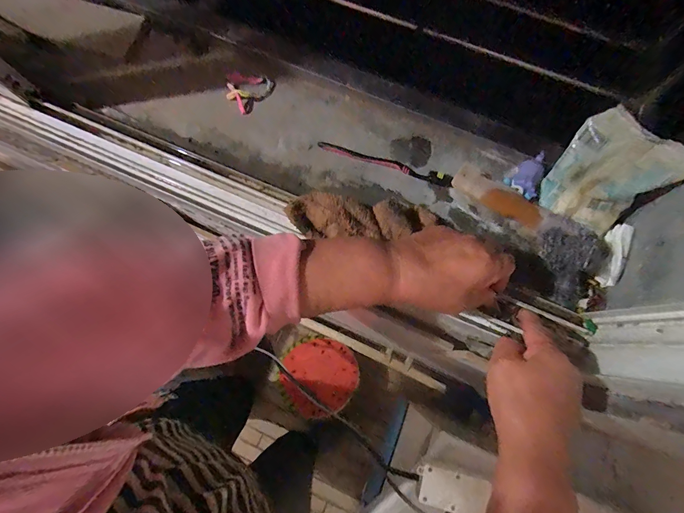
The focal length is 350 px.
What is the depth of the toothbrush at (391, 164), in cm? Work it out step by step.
Opposite edges: (318, 146), (451, 182)
Physical span parallel to the image plane ≈ 18.6 cm
Span in pixels = √((451 − 318)² + (182 − 146)²) = 138 px
Distance = focal length × physical span / span in pixels = 350 × 18.6 / 138 = 47.2 cm
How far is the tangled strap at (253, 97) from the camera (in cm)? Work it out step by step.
Opposite edges: (226, 84), (276, 84)
Physical span parallel to the image plane ≈ 7.1 cm
Span in pixels = 276 − 226 = 50 px
Distance = focal length × physical span / span in pixels = 350 × 7.1 / 50 = 49.7 cm
